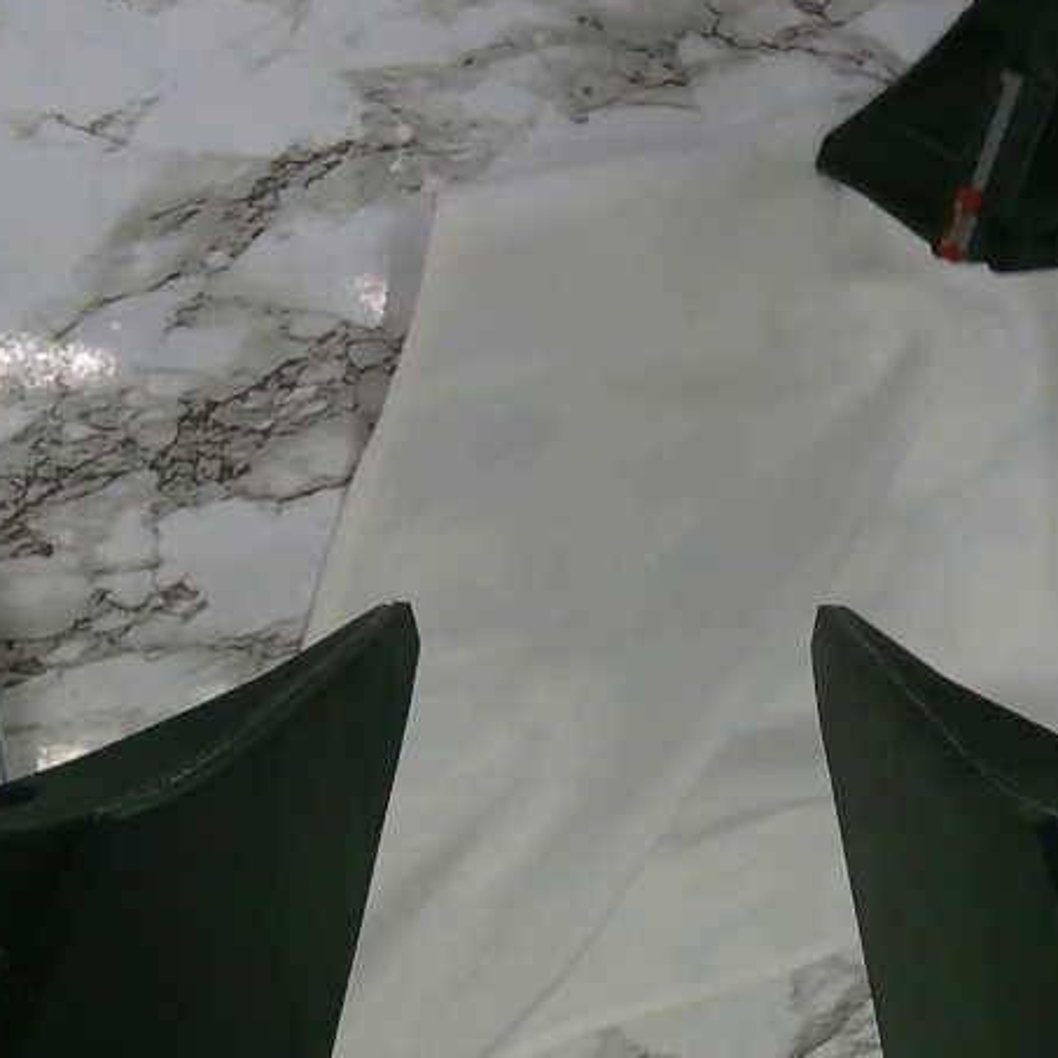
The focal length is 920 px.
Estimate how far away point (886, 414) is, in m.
0.374
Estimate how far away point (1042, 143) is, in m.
0.224
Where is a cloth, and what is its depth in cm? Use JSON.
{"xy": [699, 409], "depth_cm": 33.4}
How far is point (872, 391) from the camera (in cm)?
36.9
